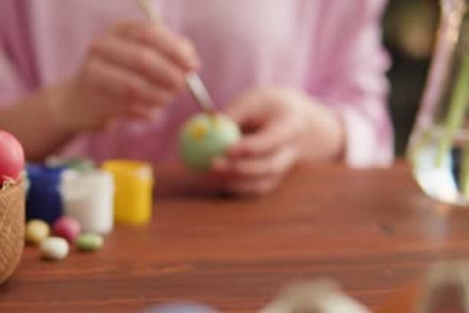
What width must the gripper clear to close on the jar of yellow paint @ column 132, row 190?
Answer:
~1.0 inches
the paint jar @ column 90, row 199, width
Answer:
~1.4 inches
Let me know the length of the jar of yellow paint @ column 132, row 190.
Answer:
~1.7 inches
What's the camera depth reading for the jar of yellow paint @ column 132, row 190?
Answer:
~31.3 inches
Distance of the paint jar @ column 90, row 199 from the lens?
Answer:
~30.1 inches
